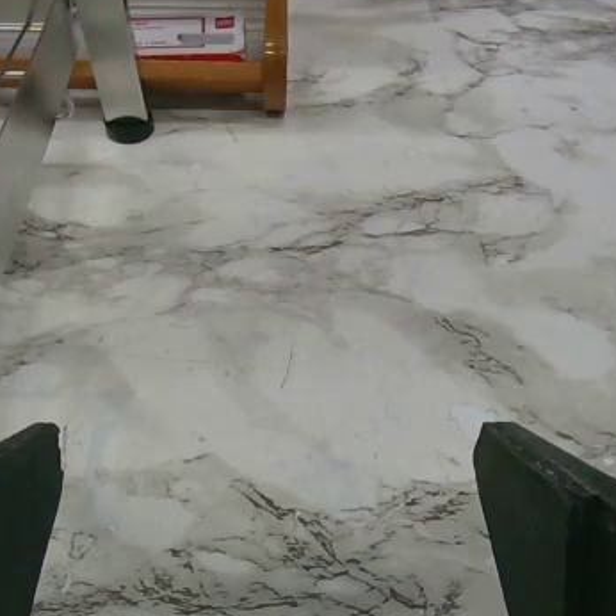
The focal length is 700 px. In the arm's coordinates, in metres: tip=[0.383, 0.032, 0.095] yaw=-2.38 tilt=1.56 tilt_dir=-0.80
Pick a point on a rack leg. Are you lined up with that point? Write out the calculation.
Rack leg: at (125, 105)
Where the gripper would land if it went straight down: (269, 578)
Error right in the image ~ -0.069 m
Error up in the image ~ 0.208 m
Image right, in the arm's axes = (cos(yaw), sin(yaw)) = (cos(-2.38), sin(-2.38)) = (-0.724, -0.690)
Image up, in the arm's axes = (-sin(yaw), cos(yaw)) = (0.690, -0.724)
Move = error right * image right + error up * image up = -0.069 * (-0.724, -0.690) + 0.208 * (0.690, -0.724) = (0.193, -0.103) m
Goal = tip + move = (0.383, 0.032) + (0.193, -0.103) = (0.576, -0.071) m
Length of the move = sqrt(0.193**2 + (-0.103)**2) = 0.219 m
Lined up (within 0.02 m)? 0.219 >= 0.02, so no
